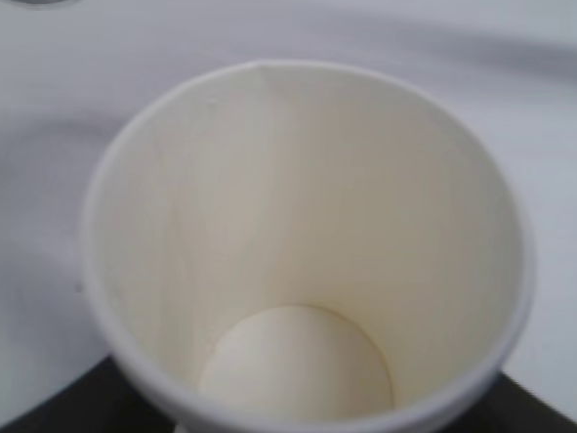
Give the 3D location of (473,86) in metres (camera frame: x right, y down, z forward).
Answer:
(0.124, -0.087, 0.320)

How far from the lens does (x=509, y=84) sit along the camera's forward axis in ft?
1.058

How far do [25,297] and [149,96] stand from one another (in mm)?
155

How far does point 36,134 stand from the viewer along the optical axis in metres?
0.275

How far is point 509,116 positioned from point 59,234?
0.853 ft

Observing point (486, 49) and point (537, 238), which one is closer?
point (537, 238)

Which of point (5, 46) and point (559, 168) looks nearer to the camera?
point (559, 168)

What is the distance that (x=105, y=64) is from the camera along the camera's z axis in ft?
1.100

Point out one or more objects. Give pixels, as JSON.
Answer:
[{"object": "cup", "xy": [302, 233]}]

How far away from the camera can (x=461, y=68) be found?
1.109 feet

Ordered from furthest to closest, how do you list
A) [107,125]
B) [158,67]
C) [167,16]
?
[167,16]
[158,67]
[107,125]

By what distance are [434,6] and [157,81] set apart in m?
0.258

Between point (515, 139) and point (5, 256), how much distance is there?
0.885 ft

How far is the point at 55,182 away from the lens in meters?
0.246

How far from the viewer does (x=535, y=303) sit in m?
0.198

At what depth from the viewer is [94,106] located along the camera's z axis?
0.297 m

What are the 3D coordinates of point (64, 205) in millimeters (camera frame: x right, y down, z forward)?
(-108, -5, 234)

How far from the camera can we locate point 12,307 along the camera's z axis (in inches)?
7.60
